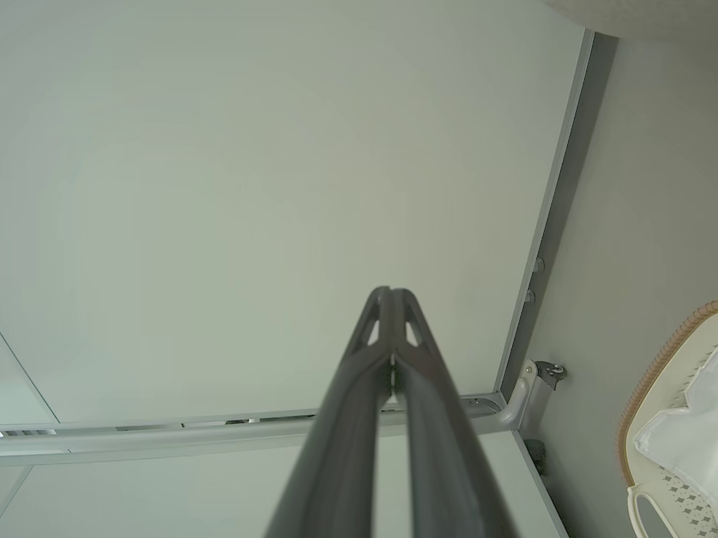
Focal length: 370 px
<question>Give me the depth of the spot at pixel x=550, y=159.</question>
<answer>68.0 centimeters</answer>
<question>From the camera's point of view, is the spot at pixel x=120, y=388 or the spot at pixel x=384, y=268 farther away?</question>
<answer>the spot at pixel x=120, y=388</answer>
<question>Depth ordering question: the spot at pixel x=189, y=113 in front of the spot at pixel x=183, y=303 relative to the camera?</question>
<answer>yes</answer>
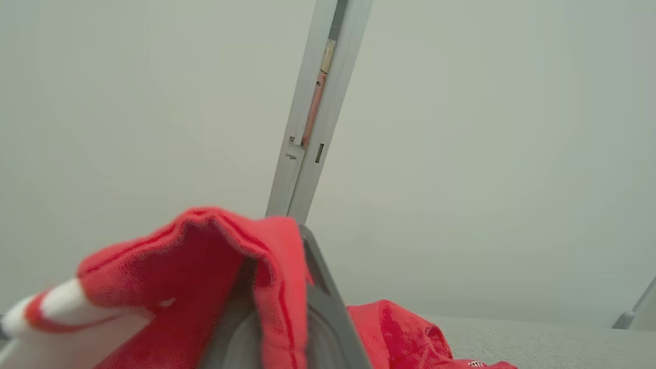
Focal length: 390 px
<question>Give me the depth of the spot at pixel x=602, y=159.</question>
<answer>86.2 centimeters</answer>
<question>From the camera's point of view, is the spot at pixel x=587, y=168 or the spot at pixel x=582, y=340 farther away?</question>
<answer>the spot at pixel x=587, y=168</answer>
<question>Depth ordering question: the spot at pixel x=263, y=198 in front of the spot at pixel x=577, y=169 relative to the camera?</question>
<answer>yes</answer>
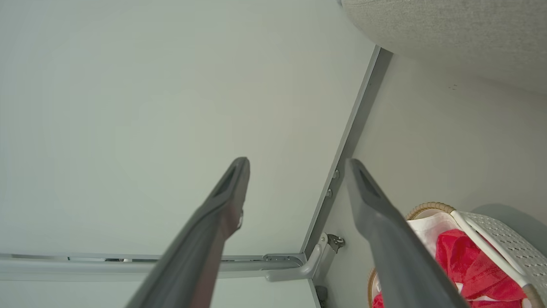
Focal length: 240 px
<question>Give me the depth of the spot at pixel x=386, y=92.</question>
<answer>71.5 centimeters</answer>
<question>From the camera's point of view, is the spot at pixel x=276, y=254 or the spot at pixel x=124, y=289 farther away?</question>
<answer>the spot at pixel x=276, y=254</answer>
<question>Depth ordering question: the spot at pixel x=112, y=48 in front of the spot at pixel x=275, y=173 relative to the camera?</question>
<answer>yes</answer>
